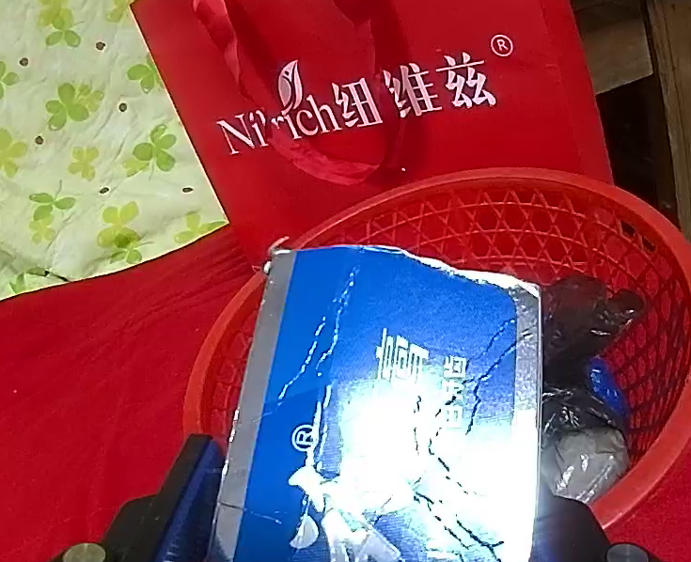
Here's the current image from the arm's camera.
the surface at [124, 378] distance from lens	62.5cm.
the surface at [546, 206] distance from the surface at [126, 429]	44.2cm.
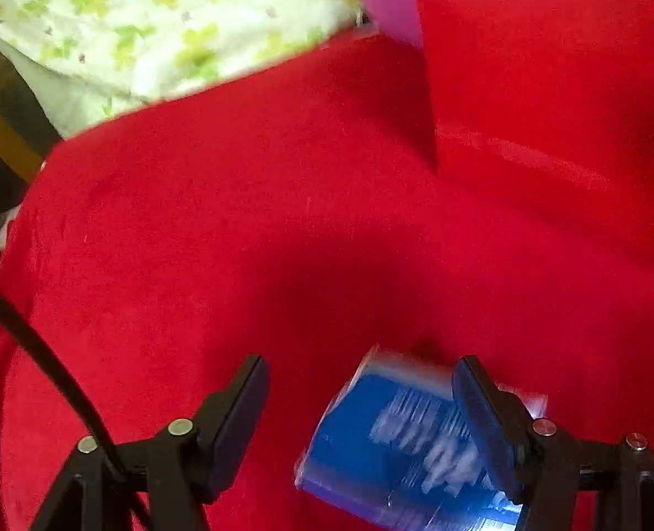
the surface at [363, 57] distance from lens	34.4cm.
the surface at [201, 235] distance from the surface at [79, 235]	29.1cm.
